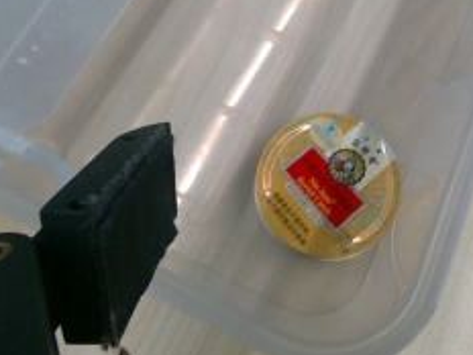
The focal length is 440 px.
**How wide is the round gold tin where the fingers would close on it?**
The width of the round gold tin is 7 cm.

